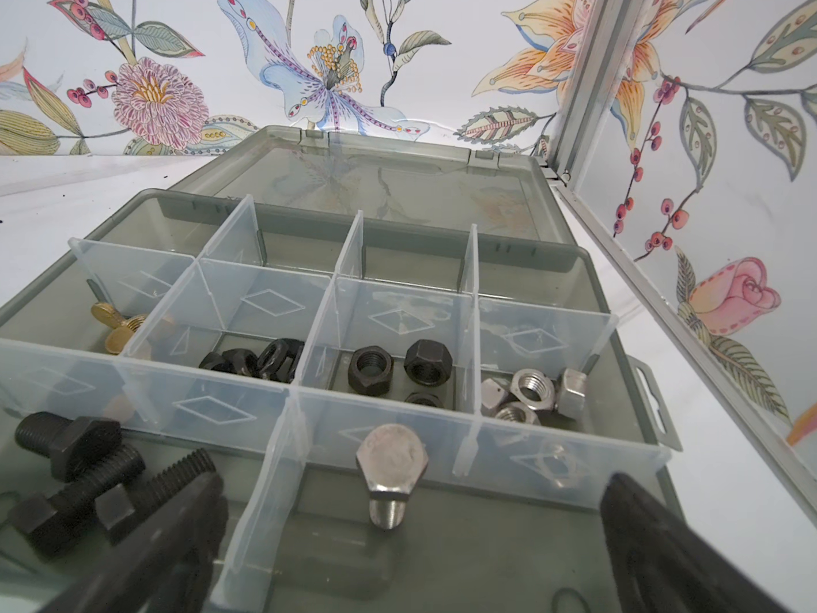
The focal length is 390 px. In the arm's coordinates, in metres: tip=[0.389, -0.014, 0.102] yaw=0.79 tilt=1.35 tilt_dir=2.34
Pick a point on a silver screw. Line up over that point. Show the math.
Silver screw: pixel (391, 457)
Where the gripper would land: (396, 607)
Error right in the image ≈ -0.006 m
Error up in the image ≈ 0.030 m
Image right, in the arm's axes = (cos(yaw), sin(yaw)) = (cos(0.79), sin(0.79)) = (0.704, 0.710)
Image up, in the arm's axes = (-sin(yaw), cos(yaw)) = (-0.710, 0.704)
Move = error right * image right + error up * image up = -0.006 * (0.704, 0.710) + 0.030 * (-0.710, 0.704) = (-0.026, 0.017) m
New position = tip + move = (0.389, -0.014) + (-0.026, 0.017) = (0.363, 0.003) m
Length of the move = sqrt((-0.026)^2 + 0.017^2) = 0.031 m
Lined up before moving (within 0.02 m)? 0.031 >= 0.02, so no
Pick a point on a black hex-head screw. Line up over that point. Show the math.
Black hex-head screw: pixel (76, 442)
Where the gripper would land: (396, 607)
Error right in the image ≈ -0.139 m
Error up in the image ≈ 0.044 m
Image right, in the arm's axes = (cos(yaw), sin(yaw)) = (cos(0.79), sin(0.79)) = (0.704, 0.710)
Image up, in the arm's axes = (-sin(yaw), cos(yaw)) = (-0.710, 0.704)
Move = error right * image right + error up * image up = -0.139 * (0.704, 0.710) + 0.044 * (-0.710, 0.704) = (-0.129, -0.068) m
New position = tip + move = (0.389, -0.014) + (-0.129, -0.068) = (0.260, -0.082) m
Length of the move = sqrt((-0.129)^2 + (-0.068)^2) = 0.146 m
Lined up before moving (within 0.02 m)? 0.146 >= 0.02, so no
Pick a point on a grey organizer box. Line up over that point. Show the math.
Grey organizer box: pixel (237, 274)
Where the gripper would land: (396, 607)
Error right in the image ≈ -0.091 m
Error up in the image ≈ 0.117 m
Image right, in the arm's axes = (cos(yaw), sin(yaw)) = (cos(0.79), sin(0.79)) = (0.704, 0.710)
Image up, in the arm's axes = (-sin(yaw), cos(yaw)) = (-0.710, 0.704)
Move = error right * image right + error up * image up = -0.091 * (0.704, 0.710) + 0.117 * (-0.710, 0.704) = (-0.147, 0.018) m
New position = tip + move = (0.389, -0.014) + (-0.147, 0.018) = (0.242, 0.004) m
Length of the move = sqrt((-0.147)^2 + 0.018^2) = 0.148 m
Lined up before moving (within 0.02 m)? 0.148 >= 0.02, so no
